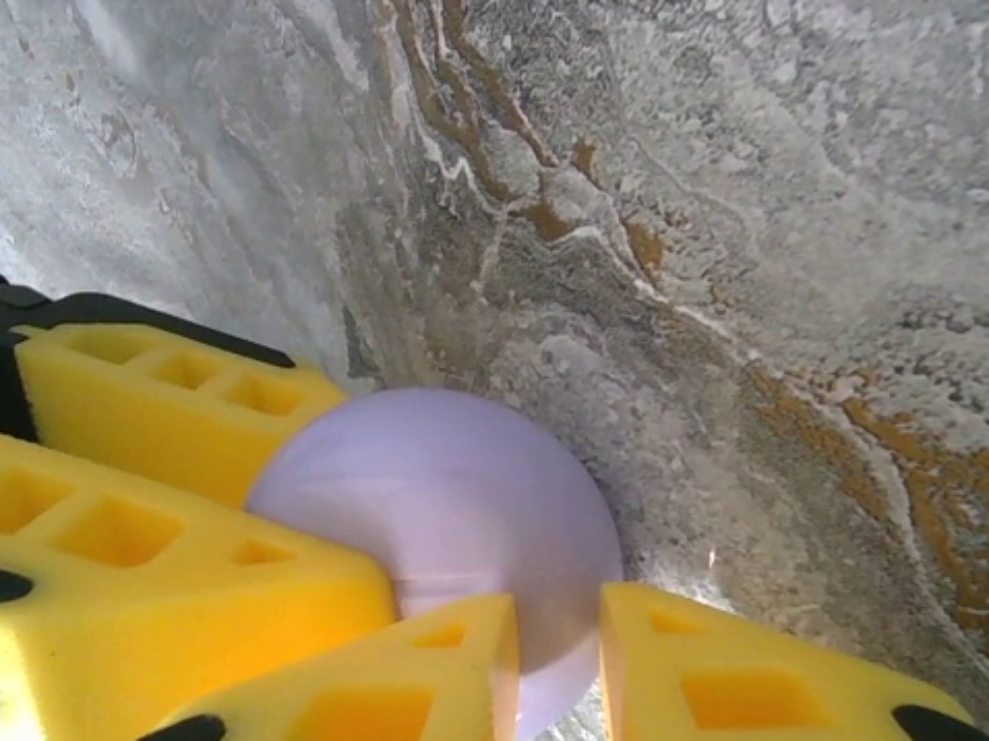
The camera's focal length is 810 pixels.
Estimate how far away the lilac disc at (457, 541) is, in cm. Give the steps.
Real size ≈ 2.7 cm
Endpoints: (402, 607), (549, 433)
Size in the image = √((549 - 402)² + (607 - 433)²) = 228 px
Distance = focal length · real size / size in the image = 810 · 2.7 / 228 = 9.6 cm
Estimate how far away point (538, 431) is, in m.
0.105
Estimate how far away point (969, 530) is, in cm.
7.4
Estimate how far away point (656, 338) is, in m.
0.094
